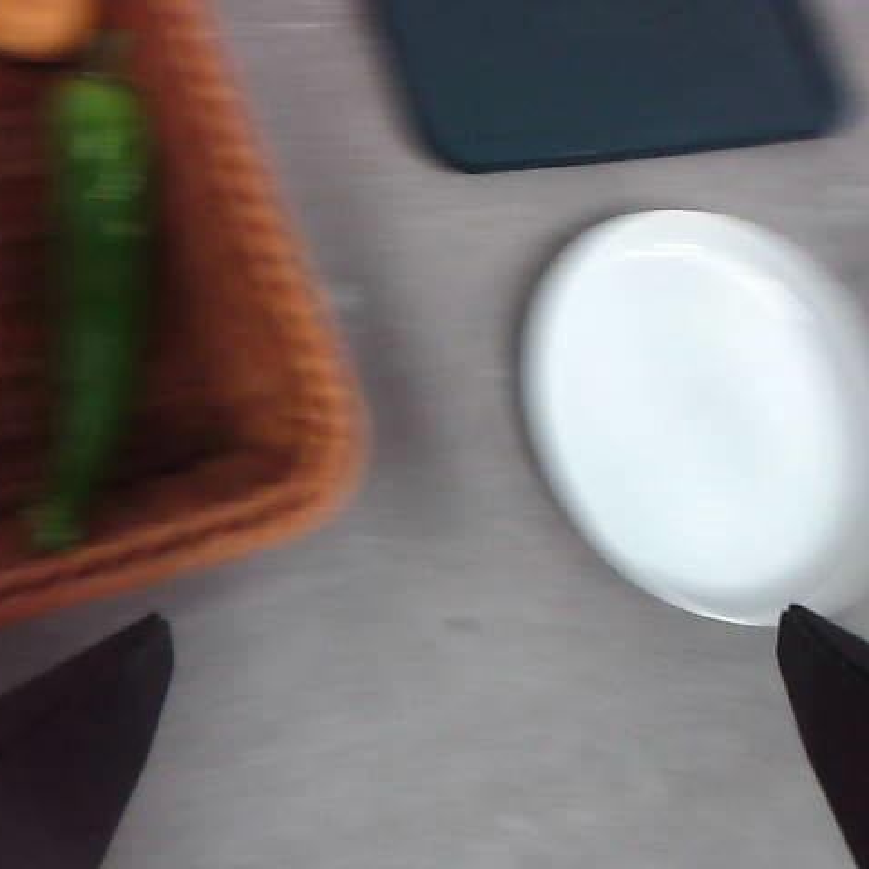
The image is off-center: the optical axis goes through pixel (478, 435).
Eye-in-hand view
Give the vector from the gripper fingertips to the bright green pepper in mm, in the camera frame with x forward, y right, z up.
(144, -125, 130)

